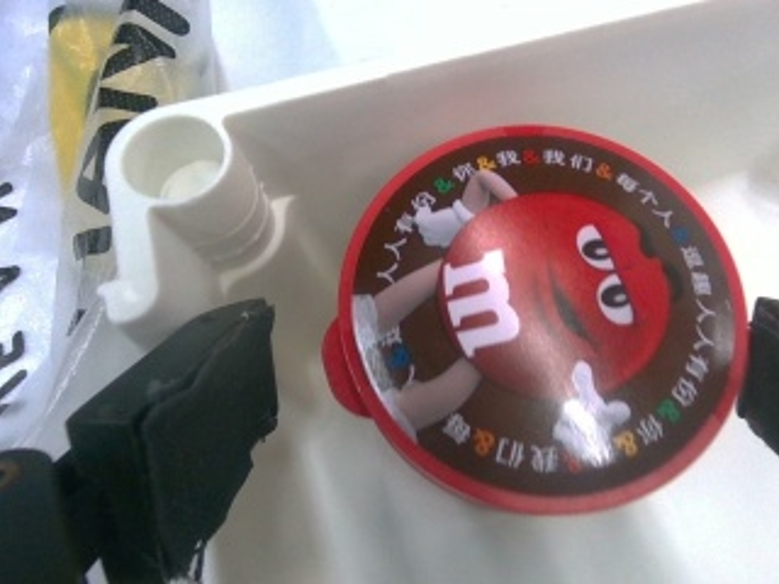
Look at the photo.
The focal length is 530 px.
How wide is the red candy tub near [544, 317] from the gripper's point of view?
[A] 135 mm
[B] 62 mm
B
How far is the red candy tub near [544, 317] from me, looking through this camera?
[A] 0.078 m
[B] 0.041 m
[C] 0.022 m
A
